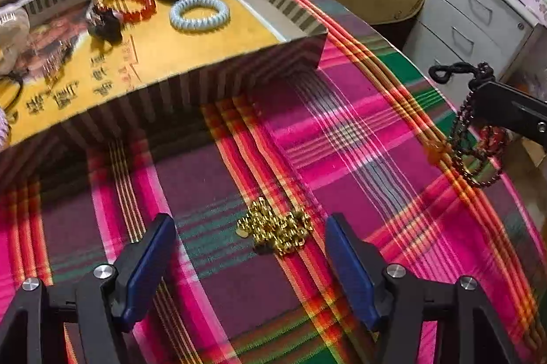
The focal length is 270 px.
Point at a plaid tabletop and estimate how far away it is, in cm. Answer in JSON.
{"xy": [342, 119], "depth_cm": 16.8}
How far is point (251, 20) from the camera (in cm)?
22.3
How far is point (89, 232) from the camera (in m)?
0.115
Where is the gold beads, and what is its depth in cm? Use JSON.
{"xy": [275, 228], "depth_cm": 12.4}
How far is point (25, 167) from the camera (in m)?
0.116
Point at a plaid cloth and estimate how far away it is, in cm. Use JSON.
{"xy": [277, 145], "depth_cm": 15.3}
